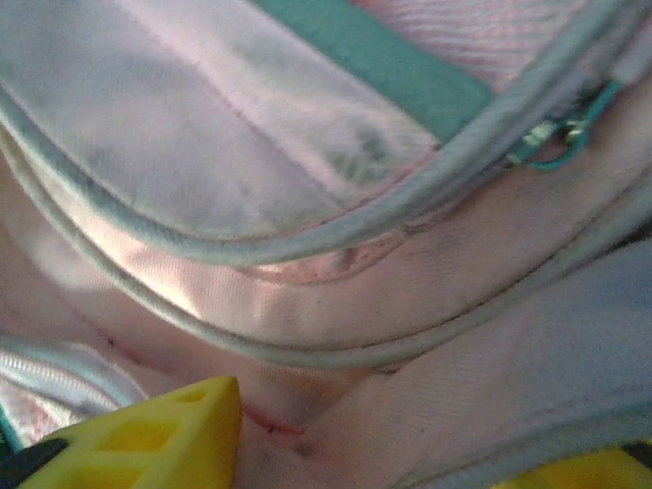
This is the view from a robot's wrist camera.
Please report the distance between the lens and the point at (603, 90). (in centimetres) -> 6.9
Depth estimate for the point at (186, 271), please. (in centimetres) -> 10.7
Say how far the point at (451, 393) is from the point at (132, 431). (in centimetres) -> 5.8
